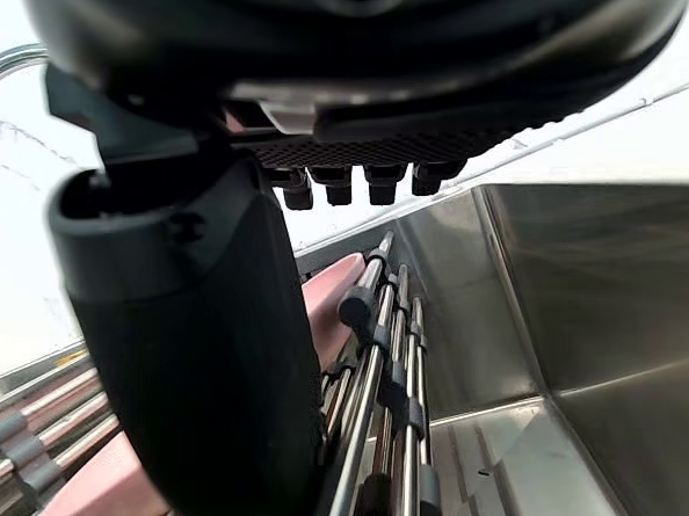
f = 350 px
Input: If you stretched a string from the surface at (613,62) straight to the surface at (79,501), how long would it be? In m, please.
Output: about 0.20 m
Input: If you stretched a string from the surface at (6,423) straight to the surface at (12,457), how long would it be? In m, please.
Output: about 0.02 m
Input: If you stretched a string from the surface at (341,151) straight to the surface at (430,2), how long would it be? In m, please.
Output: about 0.04 m
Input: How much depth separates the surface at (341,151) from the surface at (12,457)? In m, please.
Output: about 0.11 m
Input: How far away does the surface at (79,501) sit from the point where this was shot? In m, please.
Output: about 0.13 m
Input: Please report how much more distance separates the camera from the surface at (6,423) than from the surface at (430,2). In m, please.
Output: about 0.15 m
